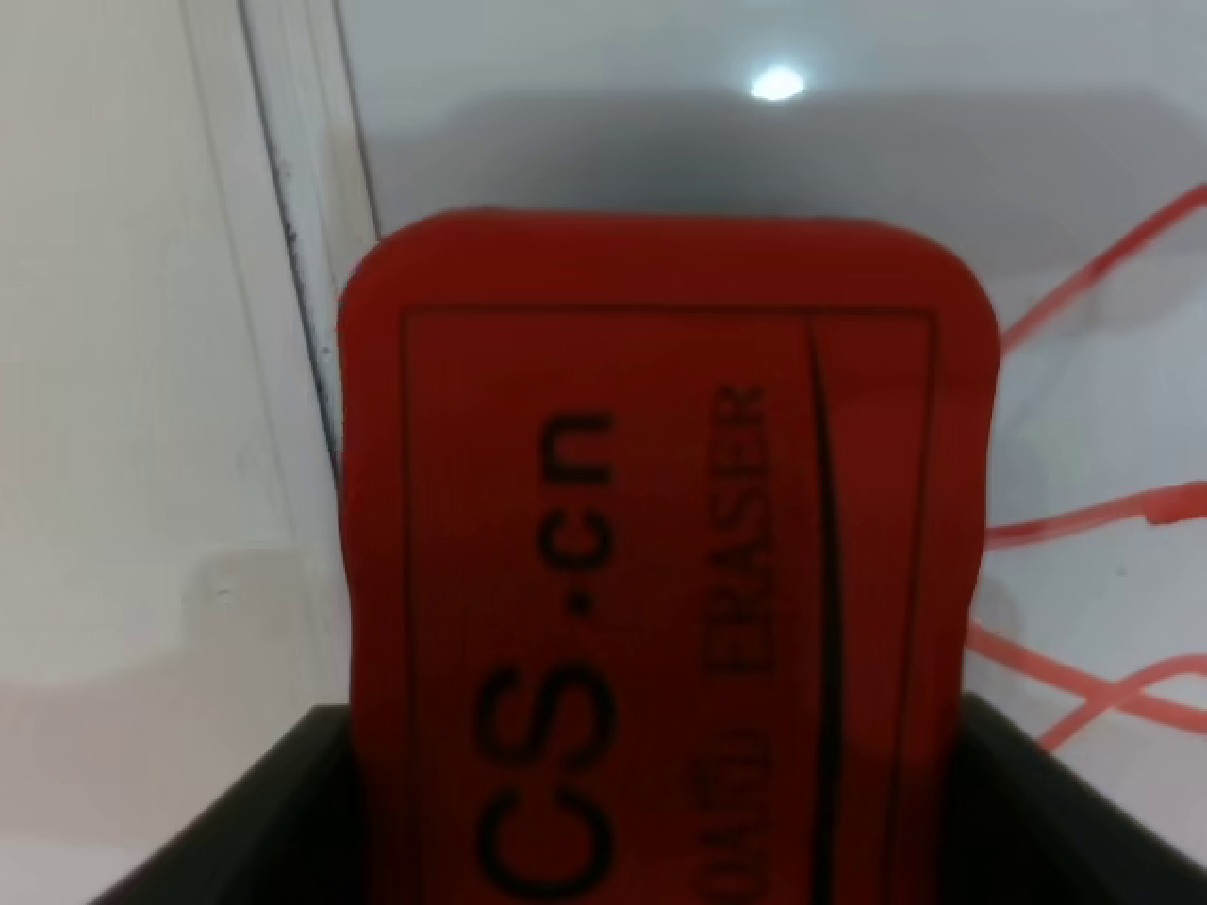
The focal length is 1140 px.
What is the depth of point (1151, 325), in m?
0.12
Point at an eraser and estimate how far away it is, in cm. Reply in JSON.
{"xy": [661, 566], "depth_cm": 9.1}
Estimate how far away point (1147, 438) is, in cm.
12.8
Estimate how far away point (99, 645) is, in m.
0.14
